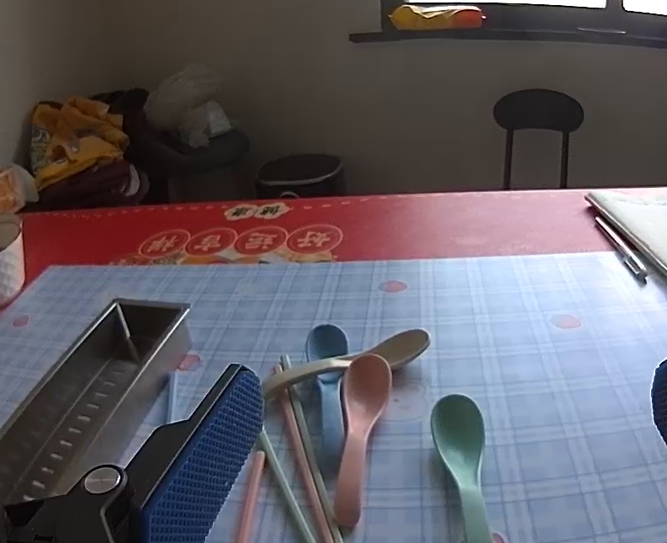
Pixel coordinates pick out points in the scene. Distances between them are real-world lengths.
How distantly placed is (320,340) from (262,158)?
3.777ft

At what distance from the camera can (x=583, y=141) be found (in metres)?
1.341

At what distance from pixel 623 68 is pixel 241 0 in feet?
3.643

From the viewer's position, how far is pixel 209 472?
96 mm

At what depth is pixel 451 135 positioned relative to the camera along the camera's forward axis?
1.395m

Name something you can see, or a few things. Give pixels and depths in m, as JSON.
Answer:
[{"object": "beige spoon", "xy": [393, 352], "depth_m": 0.425}, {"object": "blue spoon", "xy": [325, 347], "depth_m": 0.438}, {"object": "green spoon", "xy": [466, 472], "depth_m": 0.307}, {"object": "pink spoon", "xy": [360, 422], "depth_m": 0.359}, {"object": "perforated steel utensil tray", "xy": [75, 407], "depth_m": 0.418}, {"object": "pen", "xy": [624, 250], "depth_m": 0.525}]

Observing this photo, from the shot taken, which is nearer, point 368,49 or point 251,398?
point 251,398

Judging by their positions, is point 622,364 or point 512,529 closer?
point 512,529

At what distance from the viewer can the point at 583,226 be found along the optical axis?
0.607 m

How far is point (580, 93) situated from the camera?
50.48 inches

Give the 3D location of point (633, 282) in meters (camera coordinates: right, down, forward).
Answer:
(0.312, 0.016, 0.480)

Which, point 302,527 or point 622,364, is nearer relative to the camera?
point 302,527

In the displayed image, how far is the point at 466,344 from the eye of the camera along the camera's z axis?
1.450 ft

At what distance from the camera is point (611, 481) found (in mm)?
285

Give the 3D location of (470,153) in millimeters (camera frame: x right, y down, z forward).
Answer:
(383, -334, 1408)

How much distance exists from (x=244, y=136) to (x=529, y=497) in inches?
49.30

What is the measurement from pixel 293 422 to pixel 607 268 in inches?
14.72

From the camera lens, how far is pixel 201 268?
624 mm
